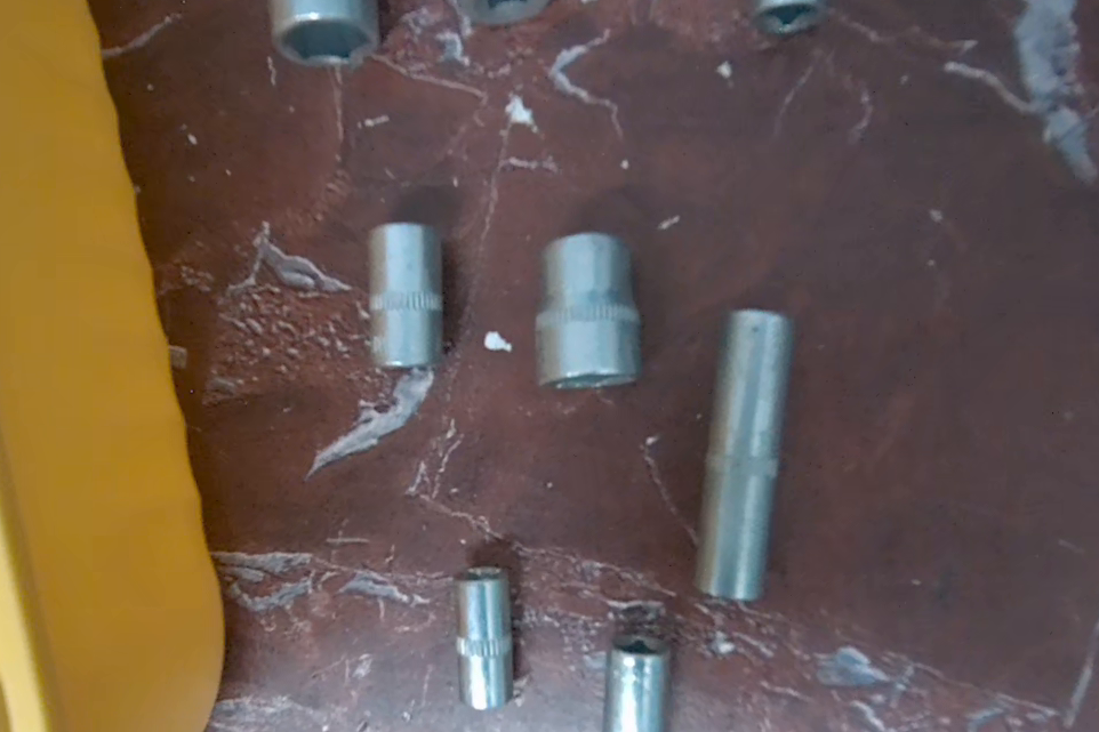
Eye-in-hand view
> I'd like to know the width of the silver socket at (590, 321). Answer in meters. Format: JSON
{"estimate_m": 0.016}
